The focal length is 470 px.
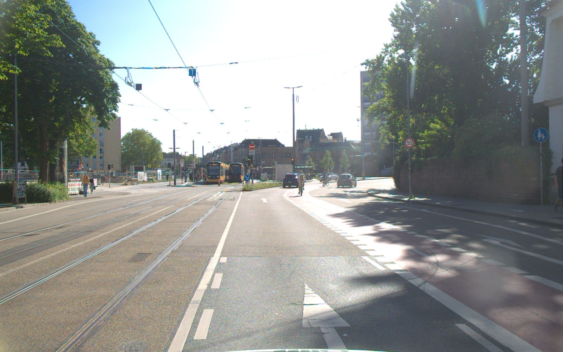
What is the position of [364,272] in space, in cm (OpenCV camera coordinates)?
(124, 151, 752)

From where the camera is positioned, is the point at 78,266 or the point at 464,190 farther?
the point at 464,190

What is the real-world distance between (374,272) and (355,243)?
3.26 metres

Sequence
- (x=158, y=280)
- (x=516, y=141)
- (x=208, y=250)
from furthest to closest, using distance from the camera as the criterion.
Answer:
(x=516, y=141)
(x=208, y=250)
(x=158, y=280)

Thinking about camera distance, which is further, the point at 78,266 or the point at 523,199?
the point at 523,199

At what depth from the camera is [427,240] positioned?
36.3 feet

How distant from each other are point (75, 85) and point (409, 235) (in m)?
24.6

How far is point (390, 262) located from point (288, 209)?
1311 centimetres

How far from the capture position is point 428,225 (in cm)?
1471

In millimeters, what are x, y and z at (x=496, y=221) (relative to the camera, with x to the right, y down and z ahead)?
(7065, 1555, 15895)

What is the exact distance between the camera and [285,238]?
460 inches

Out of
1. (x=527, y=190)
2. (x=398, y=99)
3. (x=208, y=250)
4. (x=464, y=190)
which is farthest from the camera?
(x=398, y=99)

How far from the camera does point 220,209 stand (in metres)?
21.8

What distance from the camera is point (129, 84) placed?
70.8ft

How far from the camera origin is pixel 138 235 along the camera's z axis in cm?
1229

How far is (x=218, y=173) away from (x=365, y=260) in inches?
2603

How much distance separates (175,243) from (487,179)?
62.6 ft

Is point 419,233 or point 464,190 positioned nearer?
point 419,233

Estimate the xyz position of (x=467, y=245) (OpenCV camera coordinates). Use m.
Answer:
(3.98, 1.51, 10.38)

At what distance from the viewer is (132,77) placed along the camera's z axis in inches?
863

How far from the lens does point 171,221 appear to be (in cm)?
1594

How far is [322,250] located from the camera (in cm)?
972

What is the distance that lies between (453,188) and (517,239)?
18.1 m
